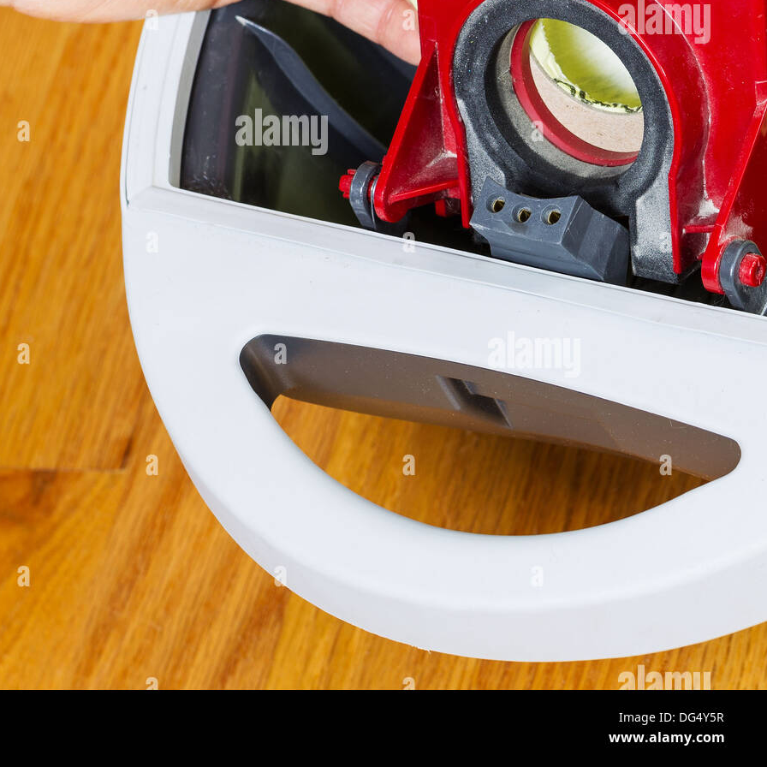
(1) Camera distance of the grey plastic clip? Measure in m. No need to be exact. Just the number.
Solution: 0.48
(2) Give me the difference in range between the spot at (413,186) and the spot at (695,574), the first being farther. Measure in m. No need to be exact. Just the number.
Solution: 0.07
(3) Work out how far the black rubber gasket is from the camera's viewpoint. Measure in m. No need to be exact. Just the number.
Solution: 0.50
